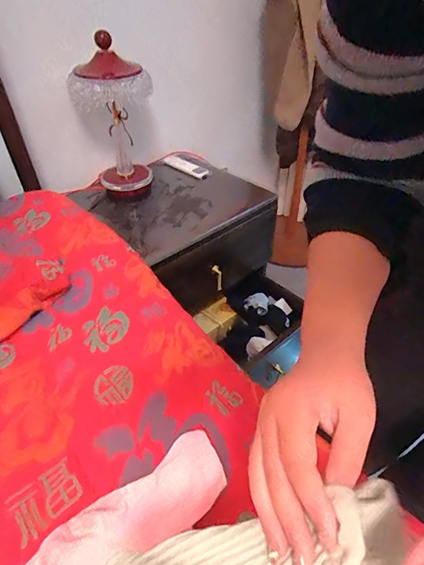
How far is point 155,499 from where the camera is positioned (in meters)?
0.358

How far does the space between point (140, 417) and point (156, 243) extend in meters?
0.502

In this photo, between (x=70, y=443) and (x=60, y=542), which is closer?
(x=60, y=542)

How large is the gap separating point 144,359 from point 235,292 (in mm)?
634

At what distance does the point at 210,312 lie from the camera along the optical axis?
43.13 inches

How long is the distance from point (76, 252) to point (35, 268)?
0.304 ft

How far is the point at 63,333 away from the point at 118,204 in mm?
543

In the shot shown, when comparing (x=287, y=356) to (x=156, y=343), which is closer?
(x=156, y=343)

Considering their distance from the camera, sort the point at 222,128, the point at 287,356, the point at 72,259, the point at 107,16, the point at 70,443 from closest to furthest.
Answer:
1. the point at 70,443
2. the point at 72,259
3. the point at 107,16
4. the point at 287,356
5. the point at 222,128

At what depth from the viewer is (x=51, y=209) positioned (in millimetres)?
862

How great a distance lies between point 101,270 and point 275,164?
1.121 meters

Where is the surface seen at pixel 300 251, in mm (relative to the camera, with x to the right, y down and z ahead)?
(383, -132, 1565)

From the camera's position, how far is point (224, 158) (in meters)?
1.405

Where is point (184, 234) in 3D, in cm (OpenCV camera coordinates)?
(-6.9, -11.9, 91.1)

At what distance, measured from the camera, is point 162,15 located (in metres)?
0.971

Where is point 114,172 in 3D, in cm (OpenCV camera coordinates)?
(-29.7, -33.6, 110.5)

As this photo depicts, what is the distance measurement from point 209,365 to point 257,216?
1.917 ft

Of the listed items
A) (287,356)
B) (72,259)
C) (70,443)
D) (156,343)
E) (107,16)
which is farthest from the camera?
(287,356)

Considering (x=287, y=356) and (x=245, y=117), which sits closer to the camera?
(x=287, y=356)

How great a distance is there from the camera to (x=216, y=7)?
113.5 centimetres

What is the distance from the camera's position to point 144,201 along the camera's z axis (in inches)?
40.61

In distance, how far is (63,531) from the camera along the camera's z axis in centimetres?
33.9

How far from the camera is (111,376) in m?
0.499
